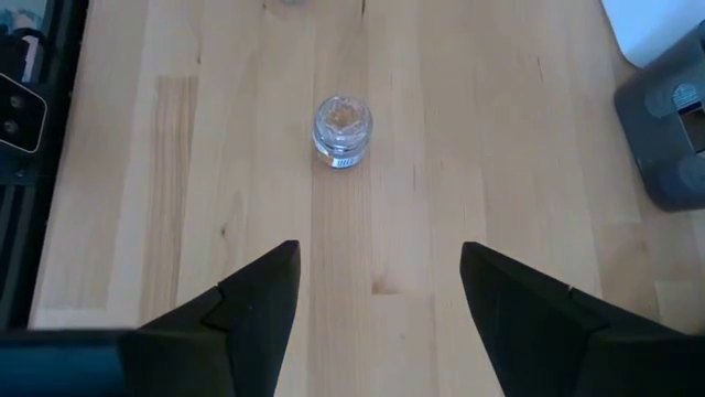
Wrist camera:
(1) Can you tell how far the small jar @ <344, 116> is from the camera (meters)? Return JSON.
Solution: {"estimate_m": 0.237}
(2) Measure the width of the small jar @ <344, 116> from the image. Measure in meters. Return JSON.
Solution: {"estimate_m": 0.037}
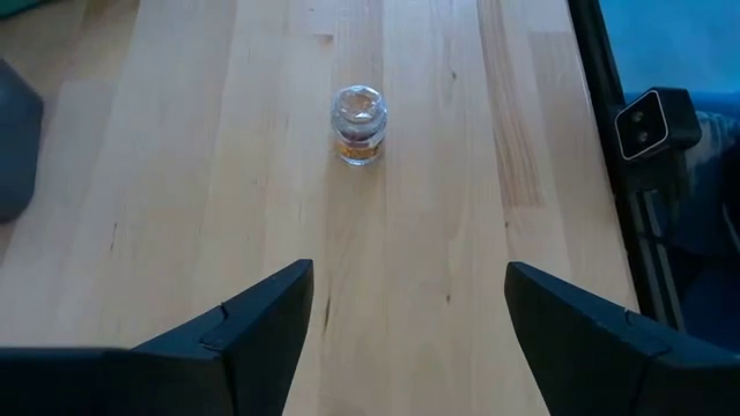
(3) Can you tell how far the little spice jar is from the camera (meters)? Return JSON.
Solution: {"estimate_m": 0.262}
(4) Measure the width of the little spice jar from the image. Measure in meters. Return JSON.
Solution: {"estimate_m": 0.038}
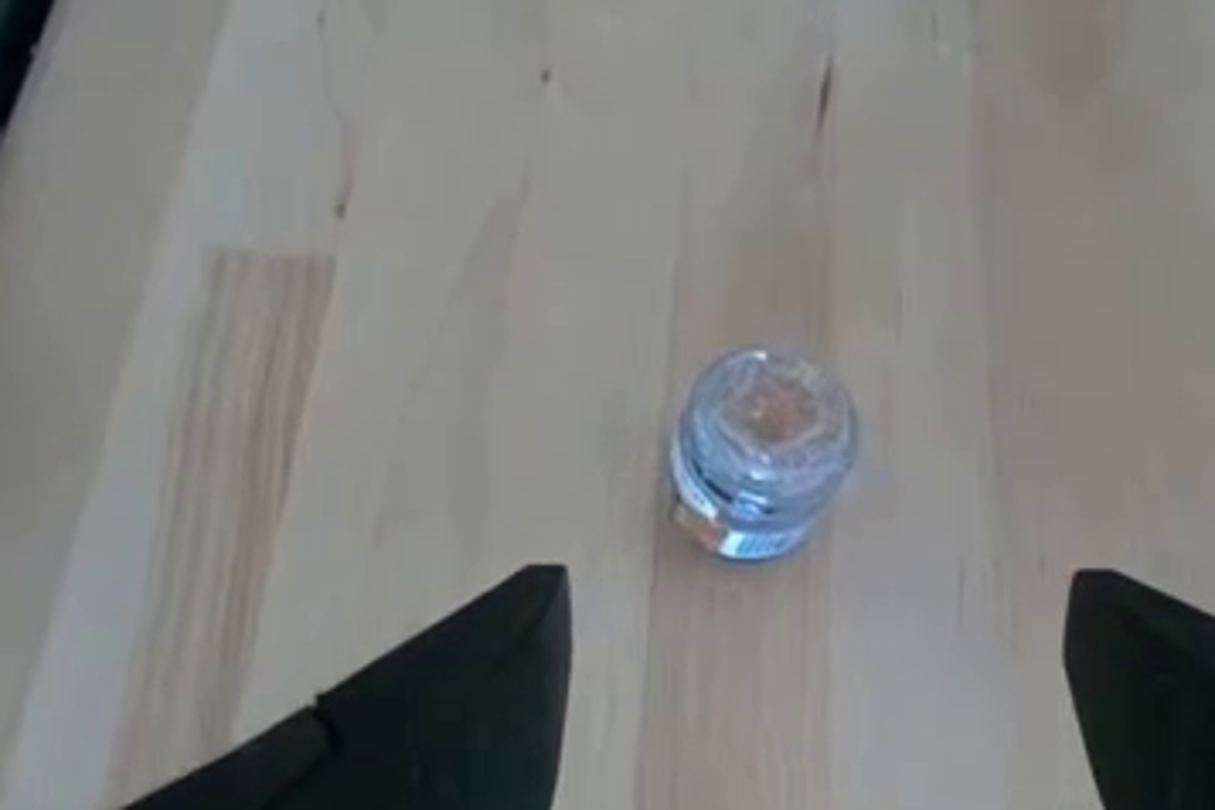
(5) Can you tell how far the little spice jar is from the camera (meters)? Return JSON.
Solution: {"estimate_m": 0.244}
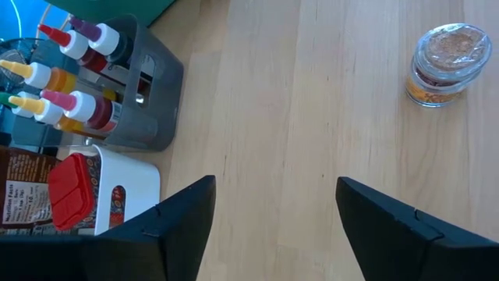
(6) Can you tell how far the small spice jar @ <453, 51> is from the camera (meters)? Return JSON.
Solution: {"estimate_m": 0.156}
